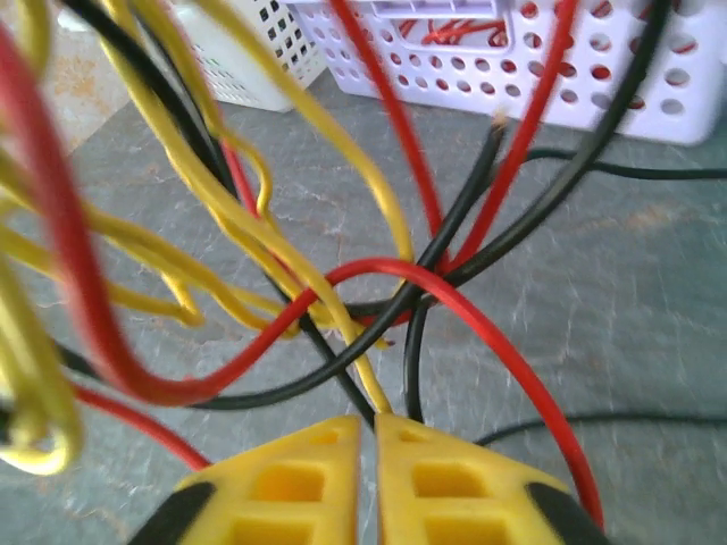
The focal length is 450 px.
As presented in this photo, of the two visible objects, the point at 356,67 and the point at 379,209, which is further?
the point at 356,67

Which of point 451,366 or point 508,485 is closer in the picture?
point 508,485

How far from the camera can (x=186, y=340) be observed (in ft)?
0.836

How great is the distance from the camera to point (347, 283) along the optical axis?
0.233 m

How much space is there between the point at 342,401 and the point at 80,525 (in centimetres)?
14.3

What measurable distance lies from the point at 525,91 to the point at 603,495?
0.185 metres

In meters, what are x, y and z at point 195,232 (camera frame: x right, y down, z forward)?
(-0.121, -0.026, 0.311)

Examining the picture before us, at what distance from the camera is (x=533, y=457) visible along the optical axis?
15.6 cm

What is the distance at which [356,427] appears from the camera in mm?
83

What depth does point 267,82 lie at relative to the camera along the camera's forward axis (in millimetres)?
322

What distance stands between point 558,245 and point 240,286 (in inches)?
6.86

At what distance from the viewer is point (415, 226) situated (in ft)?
0.779

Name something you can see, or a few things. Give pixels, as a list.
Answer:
- cables (377,265)
- yellow strand (345,328)

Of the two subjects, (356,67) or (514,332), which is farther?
(356,67)

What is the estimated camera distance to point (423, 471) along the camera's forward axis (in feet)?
0.232

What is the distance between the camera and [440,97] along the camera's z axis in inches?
10.65

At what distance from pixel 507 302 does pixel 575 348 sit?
0.034m

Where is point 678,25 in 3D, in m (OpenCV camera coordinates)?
(0.112, -0.087, 0.158)
